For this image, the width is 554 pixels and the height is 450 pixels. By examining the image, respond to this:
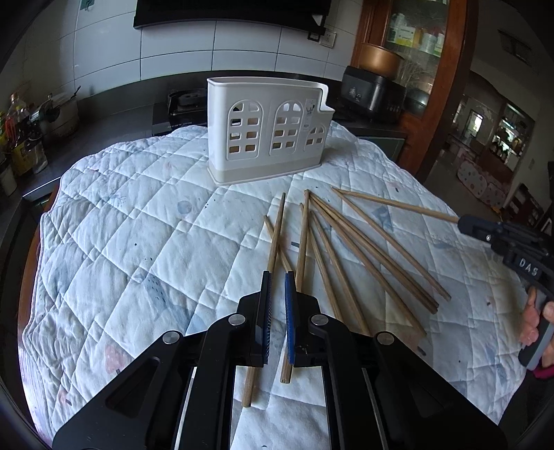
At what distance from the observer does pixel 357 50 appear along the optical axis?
36.37 inches

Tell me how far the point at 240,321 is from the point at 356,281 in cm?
16.7

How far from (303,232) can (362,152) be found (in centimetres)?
32.4

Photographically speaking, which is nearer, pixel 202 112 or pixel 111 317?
pixel 111 317

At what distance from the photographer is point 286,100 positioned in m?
0.24

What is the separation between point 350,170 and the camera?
0.38 metres

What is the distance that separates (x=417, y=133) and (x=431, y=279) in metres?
1.00

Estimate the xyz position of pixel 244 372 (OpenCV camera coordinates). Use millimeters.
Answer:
(-26, 113, 132)

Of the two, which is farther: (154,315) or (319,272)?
(319,272)

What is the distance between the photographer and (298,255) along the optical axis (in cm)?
21.3

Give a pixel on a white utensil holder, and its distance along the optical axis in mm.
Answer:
[267, 133], 266 mm

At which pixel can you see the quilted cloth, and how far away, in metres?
[121,242], 0.196 metres

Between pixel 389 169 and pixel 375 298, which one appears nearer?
pixel 375 298

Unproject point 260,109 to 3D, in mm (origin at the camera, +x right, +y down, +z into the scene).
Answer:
(-23, -141, 235)

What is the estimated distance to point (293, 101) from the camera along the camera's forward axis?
0.25 metres

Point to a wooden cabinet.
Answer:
[433, 69]

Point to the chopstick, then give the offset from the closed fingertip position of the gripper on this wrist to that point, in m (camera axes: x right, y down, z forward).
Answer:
(391, 203), offset (0.190, -0.070, 0.193)

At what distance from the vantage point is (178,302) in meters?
0.17

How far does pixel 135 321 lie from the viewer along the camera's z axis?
0.467ft

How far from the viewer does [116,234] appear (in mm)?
202

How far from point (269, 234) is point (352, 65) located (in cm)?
134.9
